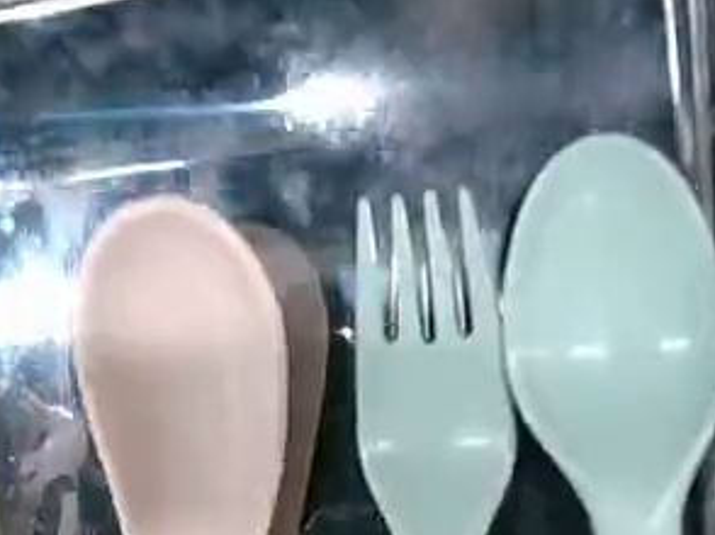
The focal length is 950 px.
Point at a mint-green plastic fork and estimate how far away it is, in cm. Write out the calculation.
Pixel: (434, 407)
Endpoints: (374, 494), (505, 491)
Size in the image = sqrt((505 - 374)^2 + (494 - 491)^2) = 131 px
True size: about 2.1 cm
Depth = focal length * true size / size in the image = 950 * 2.1 / 131 = 15.2 cm
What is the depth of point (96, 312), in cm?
13.6
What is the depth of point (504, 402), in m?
0.148
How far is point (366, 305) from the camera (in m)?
0.156
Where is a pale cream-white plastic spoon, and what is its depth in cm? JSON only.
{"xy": [181, 334], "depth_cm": 13.6}
